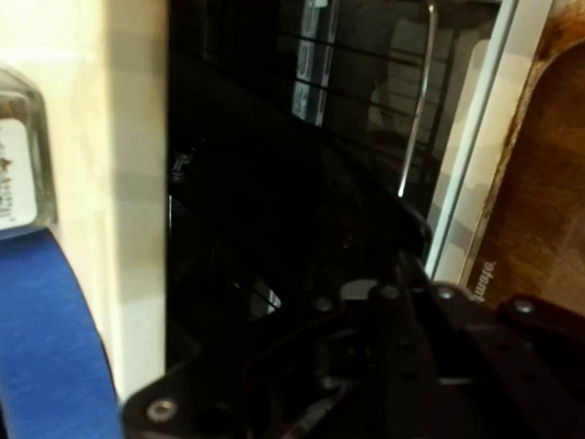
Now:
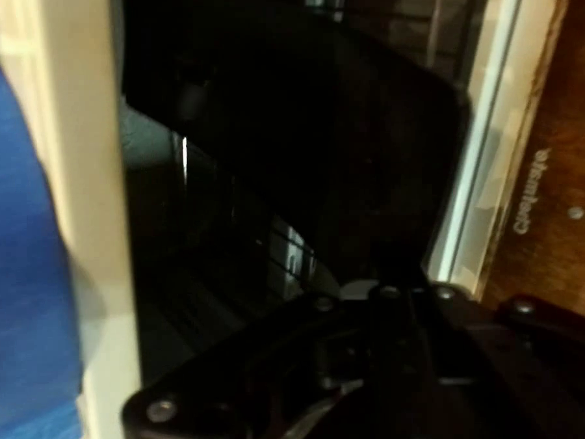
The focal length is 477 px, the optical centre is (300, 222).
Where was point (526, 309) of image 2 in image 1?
on the gripper
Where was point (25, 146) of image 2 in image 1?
[87, 321]
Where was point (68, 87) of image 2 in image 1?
[133, 294]
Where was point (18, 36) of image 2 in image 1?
[90, 247]
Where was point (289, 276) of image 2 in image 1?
hidden
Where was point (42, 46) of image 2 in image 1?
[117, 271]
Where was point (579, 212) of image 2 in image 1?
hidden
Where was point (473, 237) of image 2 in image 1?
hidden
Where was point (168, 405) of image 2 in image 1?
on the gripper
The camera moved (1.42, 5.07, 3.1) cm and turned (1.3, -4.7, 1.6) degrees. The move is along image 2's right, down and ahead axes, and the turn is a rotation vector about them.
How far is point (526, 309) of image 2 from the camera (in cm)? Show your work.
Match in image 1: it moves with the camera, so can't triangulate
Depth by eye ≈ 11.7 cm
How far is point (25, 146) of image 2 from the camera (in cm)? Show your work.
Match in image 1: (87, 321)
Lens distortion: small
With the camera's turn undone = (87, 321) rotated by (-1.3, 4.7, -1.6) degrees = (134, 334)
Parallax in y = 334 - 146 = 188 px
Pixels from centre = 334 - 222 = 112 px
Depth = (focal length * move down - pixels from centre * move ahead) / parallax = (477 * 5.07 - 112 * 3.1) / 188 = (2418.39 - 347.2) / 188 = 2071.19 / 188 = 11.0 cm
